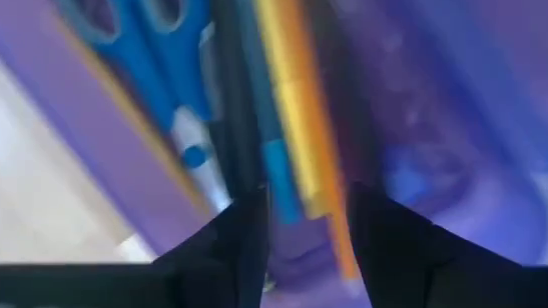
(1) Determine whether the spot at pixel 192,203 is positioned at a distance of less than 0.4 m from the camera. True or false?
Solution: true
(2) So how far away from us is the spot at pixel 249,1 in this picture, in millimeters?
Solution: Roughly 127 mm.
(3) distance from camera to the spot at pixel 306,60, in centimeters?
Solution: The spot at pixel 306,60 sits about 13.4 cm away.
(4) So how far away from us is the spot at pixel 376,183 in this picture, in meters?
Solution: The camera is 0.152 m from the spot at pixel 376,183.
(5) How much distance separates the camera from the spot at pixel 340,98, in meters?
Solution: Around 0.145 m.
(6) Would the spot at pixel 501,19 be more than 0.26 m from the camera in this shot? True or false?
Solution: false
